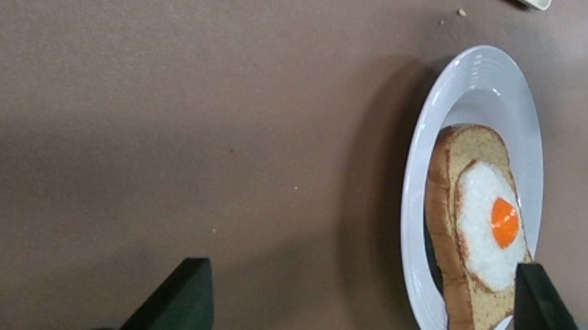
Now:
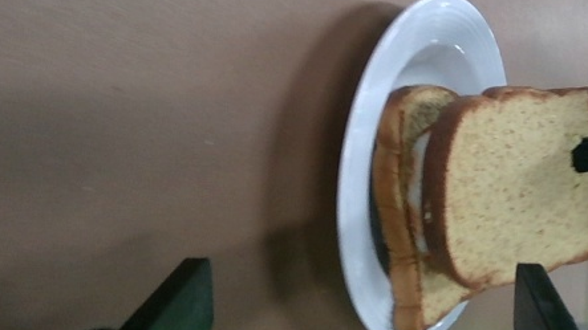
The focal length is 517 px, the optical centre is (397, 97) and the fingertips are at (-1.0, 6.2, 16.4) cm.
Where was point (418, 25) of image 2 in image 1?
[458, 77]
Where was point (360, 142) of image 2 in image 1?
[416, 179]
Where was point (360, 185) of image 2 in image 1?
[418, 214]
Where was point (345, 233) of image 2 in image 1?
[406, 256]
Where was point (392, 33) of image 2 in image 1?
[437, 88]
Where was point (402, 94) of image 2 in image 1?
[447, 135]
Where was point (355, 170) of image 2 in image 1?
[413, 202]
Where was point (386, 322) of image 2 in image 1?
out of view
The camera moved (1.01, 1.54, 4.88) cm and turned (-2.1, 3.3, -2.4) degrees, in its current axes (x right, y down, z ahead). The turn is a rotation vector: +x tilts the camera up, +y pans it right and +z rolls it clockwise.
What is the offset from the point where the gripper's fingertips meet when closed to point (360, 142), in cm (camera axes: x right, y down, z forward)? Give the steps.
In image 1: (416, 179)
Lens distortion: small
Corrected for the turn = (416, 179) rotated by (2.1, -3.3, 2.4) degrees = (383, 160)
Disparity in x = 383 − 360 = 23 px
Pixels from centre = 383 − 397 = -14 px
Depth = (focal length × move right − pixels from centre × move ahead) / disparity = (517 × 1.01 − (-14) × 4.88) / 23 = (522.17 − (-68.32)) / 23 = 590.49 / 23 = 25.7 cm
Right of the camera = (x − centre x) × depth / focal length = (360 − 397) × 25.7 / 517 = -1.8 cm
Down from the camera = (y − centre y) × depth / focal length = (142 − 97) × 25.7 / 517 = 2.2 cm
From the fingertips = (right, down, depth) − fingertips = (-1.8, 2.2, 25.7) − (-1.0, 6.2, 16.4) = (-0.8, -4.0, 9.3) cm
Between the fingers? no
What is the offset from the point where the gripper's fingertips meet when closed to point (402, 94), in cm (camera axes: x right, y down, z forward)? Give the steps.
In image 1: (447, 135)
Lens distortion: small
Corrected for the turn = (447, 135) rotated by (2.1, -3.3, 2.4) degrees = (416, 117)
Disparity in y = 117 − 94 = 23 px
Pixels from centre = 117 − 97 = 20 px
Depth = (focal length × move down − pixels from centre × move ahead) / disparity = (517 × 1.54 − 20 × 4.88) / 23 = (796.18 − 97.6) / 23 = 698.58 / 23 = 30.4 cm
Right of the camera = (x − centre x) × depth / focal length = (402 − 397) × 30.4 / 517 = 0.3 cm
Down from the camera = (y − centre y) × depth / focal length = (94 − 97) × 30.4 / 517 = -0.2 cm
From the fingertips = (right, down, depth) − fingertips = (0.3, -0.2, 30.4) − (-1.0, 6.2, 16.4) = (1.3, -6.4, 14.0) cm
Between the fingers? no
